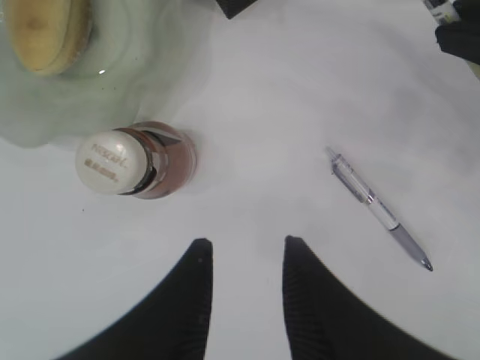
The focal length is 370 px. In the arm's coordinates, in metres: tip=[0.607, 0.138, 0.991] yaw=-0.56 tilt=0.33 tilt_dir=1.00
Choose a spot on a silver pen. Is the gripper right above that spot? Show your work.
Silver pen: at (342, 169)
Where the gripper would land: (242, 193)
Gap right in the image: about 0.092 m
Gap up in the image: about 0.025 m
Image right, in the arm's axes = (cos(yaw), sin(yaw)) = (cos(-0.56), sin(-0.56)) = (0.847, -0.531)
Image up, in the arm's axes = (-sin(yaw), cos(yaw)) = (0.531, 0.847)
Move = gap right * image right + gap up * image up = 0.092 * (0.847, -0.531) + 0.025 * (0.531, 0.847) = (0.091, -0.028) m
Goal = tip + move = (0.607, 0.138) + (0.091, -0.028) = (0.698, 0.110) m
Length of the move = sqrt(0.091^2 + (-0.028)^2) = 0.095 m
Lined up (within 0.02 m)? 0.095 >= 0.02, so no
